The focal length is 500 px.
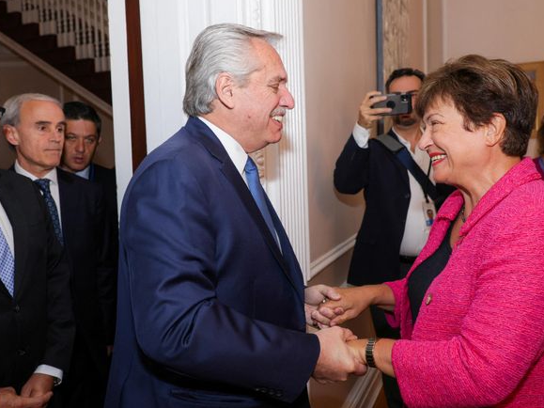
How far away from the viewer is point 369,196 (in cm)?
268

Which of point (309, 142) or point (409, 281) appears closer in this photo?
point (409, 281)

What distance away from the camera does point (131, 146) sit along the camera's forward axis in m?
1.99

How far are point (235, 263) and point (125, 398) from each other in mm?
462

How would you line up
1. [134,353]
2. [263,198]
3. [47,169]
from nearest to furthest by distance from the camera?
[134,353], [263,198], [47,169]

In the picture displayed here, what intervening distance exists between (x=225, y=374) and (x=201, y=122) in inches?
24.9

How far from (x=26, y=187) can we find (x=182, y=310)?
1.08 meters

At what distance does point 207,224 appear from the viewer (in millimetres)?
1131

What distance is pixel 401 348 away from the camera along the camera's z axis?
121 cm

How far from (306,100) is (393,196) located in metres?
0.69

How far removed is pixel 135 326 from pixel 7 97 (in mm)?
6985

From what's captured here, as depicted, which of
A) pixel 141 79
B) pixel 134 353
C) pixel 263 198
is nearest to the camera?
pixel 134 353

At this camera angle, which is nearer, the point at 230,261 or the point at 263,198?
the point at 230,261

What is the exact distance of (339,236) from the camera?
2.94 meters

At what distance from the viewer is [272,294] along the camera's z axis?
127 cm

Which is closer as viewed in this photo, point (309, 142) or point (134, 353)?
point (134, 353)

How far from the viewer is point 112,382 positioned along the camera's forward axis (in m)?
1.34

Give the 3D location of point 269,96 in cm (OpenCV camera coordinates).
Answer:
(-1, -29, 135)

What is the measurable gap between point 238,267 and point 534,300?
2.08 feet

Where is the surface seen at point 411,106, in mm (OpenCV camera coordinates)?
(679, -475, 2462)

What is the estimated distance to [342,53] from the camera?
286cm

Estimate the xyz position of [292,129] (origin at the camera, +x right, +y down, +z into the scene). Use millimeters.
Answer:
(89, -324, 2178)

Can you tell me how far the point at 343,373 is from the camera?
1.24 meters
